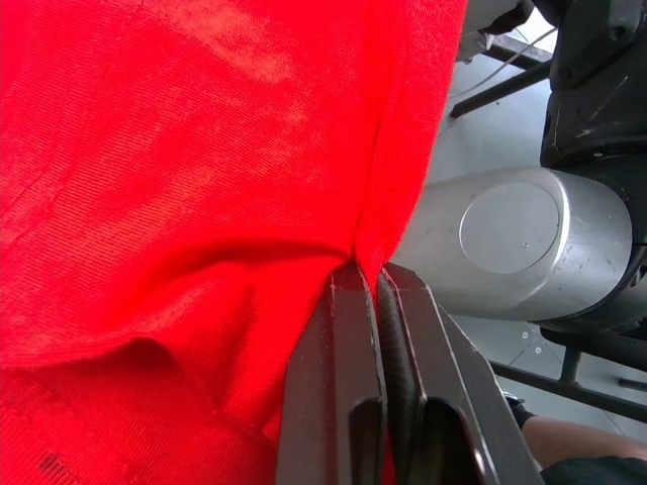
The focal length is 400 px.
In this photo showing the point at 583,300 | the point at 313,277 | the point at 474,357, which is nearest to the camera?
the point at 474,357

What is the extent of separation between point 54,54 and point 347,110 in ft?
0.226

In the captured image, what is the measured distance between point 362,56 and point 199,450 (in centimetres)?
9.6

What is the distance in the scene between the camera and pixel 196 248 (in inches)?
3.30

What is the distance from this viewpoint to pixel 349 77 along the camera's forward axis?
0.099 m

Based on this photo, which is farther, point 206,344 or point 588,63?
point 588,63

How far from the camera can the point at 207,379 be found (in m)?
0.078

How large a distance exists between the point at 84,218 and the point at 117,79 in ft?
0.112

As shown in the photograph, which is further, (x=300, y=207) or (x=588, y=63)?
(x=588, y=63)

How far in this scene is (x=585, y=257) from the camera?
0.644 feet

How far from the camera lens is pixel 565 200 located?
0.663 ft

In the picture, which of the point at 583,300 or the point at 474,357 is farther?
the point at 583,300

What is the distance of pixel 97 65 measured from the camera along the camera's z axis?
90 mm

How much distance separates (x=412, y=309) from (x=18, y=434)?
0.254 feet

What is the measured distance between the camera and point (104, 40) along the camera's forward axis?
3.57 inches

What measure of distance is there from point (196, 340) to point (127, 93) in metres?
0.058

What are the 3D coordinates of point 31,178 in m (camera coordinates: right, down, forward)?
(-0.062, -0.013, 0.083)

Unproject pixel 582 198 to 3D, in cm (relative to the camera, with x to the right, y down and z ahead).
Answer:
(13.4, -2.2, 20.3)

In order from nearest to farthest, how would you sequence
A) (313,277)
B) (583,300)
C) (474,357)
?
(474,357)
(313,277)
(583,300)

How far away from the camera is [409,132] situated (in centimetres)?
8.9

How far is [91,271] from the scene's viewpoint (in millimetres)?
76

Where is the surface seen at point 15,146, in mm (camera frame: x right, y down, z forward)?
(-67, -21, 85)

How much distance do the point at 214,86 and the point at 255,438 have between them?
79mm
